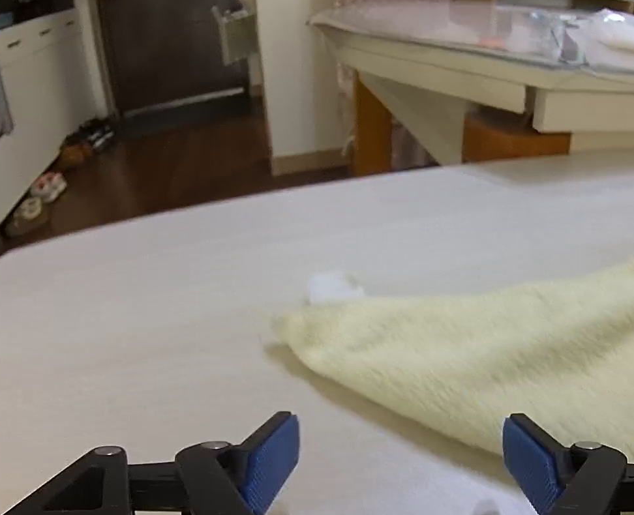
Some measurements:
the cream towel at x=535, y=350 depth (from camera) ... 19.0 cm
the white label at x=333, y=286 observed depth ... 25.6 cm
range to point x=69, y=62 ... 252.6 cm
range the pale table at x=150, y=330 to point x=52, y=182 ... 227.9 cm
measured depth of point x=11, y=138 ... 187.7 cm
